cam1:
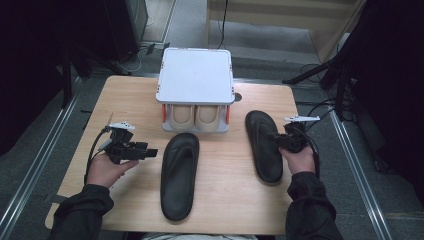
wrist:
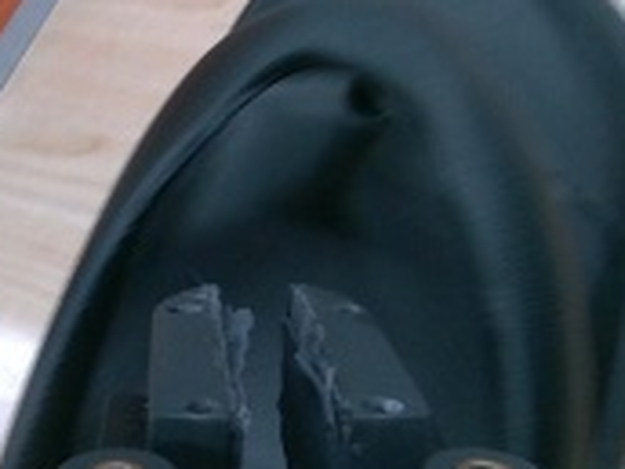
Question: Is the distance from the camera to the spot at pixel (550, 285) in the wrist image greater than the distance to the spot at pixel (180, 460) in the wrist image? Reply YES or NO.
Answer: YES

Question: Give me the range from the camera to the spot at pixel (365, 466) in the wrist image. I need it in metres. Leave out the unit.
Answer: 0.074

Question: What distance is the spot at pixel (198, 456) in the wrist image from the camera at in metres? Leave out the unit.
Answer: 0.073

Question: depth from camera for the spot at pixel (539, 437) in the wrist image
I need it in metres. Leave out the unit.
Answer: 0.124

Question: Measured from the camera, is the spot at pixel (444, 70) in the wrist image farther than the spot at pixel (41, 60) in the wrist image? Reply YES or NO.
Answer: NO

